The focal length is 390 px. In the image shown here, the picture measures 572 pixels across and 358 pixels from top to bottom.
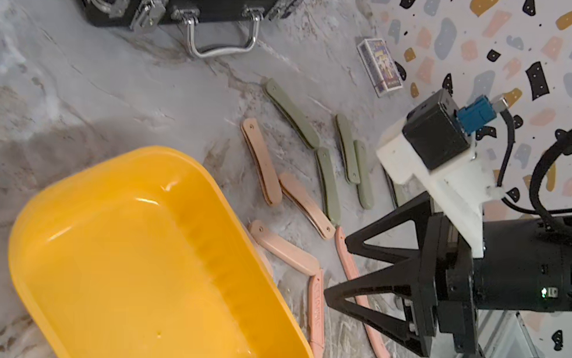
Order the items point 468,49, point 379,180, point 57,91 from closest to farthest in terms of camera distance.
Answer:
point 57,91 < point 379,180 < point 468,49

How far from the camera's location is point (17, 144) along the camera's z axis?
0.288 m

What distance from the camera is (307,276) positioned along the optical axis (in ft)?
1.445

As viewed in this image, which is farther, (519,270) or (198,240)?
(198,240)

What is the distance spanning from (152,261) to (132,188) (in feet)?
0.197

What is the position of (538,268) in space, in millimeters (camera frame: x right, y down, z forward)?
(151, 52, 245)

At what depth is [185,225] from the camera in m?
0.343

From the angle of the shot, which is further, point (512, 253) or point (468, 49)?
point (468, 49)

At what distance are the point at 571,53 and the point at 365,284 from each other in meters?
0.605

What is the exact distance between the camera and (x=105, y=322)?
276mm

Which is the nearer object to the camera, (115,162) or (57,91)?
(115,162)

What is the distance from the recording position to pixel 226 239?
325 millimetres

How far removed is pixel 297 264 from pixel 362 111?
30.1 centimetres

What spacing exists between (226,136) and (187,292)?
17.1 centimetres

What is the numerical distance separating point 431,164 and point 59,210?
0.805ft

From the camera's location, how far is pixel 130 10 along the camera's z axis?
14.59 inches

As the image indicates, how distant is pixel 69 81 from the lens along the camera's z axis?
0.335 meters

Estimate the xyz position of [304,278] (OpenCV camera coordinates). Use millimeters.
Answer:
(20, 107, 435)

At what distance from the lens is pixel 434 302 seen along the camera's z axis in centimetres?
24.2

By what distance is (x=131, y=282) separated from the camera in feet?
0.985

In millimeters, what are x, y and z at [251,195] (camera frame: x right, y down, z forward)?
(-39, 19, 429)

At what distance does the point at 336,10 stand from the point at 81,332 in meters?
0.602

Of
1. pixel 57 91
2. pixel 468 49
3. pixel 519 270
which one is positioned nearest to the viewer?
pixel 519 270
